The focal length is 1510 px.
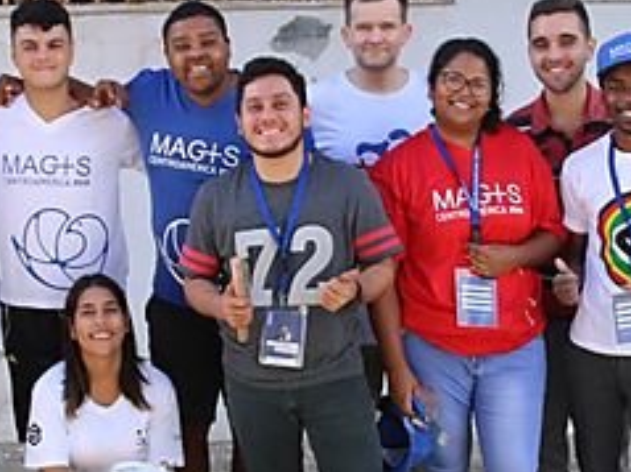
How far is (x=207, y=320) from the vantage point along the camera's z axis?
13.9ft

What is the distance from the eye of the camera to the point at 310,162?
3.83 meters

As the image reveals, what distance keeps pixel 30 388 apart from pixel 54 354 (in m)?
0.15

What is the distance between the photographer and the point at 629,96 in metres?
3.88

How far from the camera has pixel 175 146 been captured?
414 centimetres

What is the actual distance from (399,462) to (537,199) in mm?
890

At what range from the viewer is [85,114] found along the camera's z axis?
167 inches

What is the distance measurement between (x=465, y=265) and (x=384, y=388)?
2.02 ft

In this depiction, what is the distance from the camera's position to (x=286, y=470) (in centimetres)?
396

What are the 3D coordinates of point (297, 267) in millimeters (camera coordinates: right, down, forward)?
(-47, 80, 3777)

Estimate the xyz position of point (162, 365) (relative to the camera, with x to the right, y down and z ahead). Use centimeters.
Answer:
(-43, 37, 424)

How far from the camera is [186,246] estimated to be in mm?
3889

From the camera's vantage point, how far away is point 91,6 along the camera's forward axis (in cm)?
554

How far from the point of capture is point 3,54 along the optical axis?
555 centimetres

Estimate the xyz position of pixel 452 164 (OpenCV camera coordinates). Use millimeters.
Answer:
(354, -184, 3925)

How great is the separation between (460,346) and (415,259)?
0.26 metres

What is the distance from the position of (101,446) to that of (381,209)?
3.24ft

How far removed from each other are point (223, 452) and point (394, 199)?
83.9 inches
